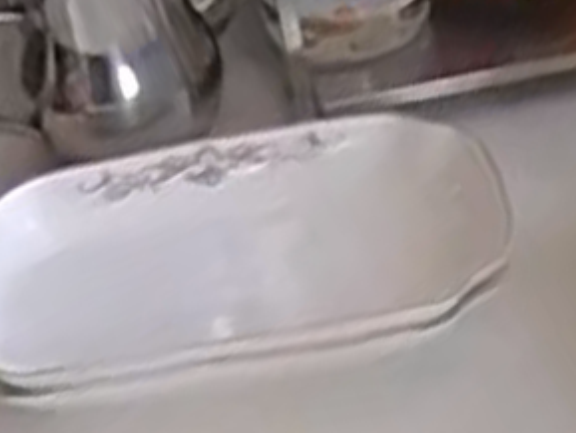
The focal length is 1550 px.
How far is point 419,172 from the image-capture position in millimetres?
806

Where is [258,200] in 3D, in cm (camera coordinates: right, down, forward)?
(-1.6, -0.8, 82.2)

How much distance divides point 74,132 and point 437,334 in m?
0.276

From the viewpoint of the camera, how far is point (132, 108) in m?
0.877

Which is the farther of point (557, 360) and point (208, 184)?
point (208, 184)

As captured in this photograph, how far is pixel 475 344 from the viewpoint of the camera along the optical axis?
71.0 cm

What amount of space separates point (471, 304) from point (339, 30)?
22.5cm

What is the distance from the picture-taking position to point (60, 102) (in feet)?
2.932

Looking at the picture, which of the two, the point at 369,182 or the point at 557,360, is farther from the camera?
the point at 369,182

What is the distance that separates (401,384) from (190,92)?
0.818 ft

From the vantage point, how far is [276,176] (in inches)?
32.51

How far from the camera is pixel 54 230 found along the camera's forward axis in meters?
0.820

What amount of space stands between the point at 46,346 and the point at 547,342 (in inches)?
10.13

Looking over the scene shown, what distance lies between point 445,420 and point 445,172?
0.522ft

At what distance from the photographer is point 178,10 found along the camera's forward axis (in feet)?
2.914

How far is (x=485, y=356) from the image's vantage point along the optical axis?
707 mm

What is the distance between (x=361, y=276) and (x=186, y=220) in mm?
99

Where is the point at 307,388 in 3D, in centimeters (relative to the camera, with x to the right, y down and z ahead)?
(0.9, 7.9, 72.1)

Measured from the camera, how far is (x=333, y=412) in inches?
27.90

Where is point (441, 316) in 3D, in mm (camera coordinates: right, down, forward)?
(71, 46, 712)
